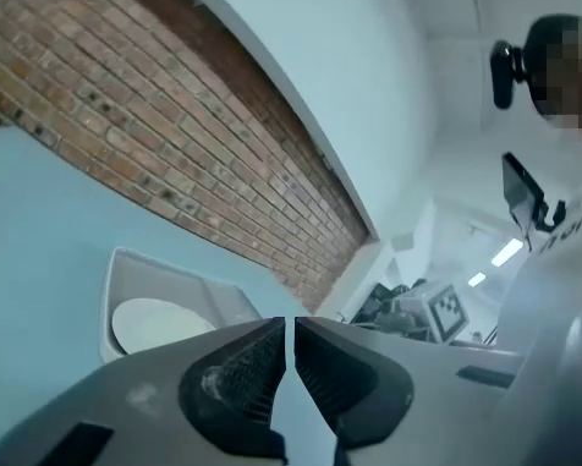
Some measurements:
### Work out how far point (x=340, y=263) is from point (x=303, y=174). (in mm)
Approx. 925 mm.

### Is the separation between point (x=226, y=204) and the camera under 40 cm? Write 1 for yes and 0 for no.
0

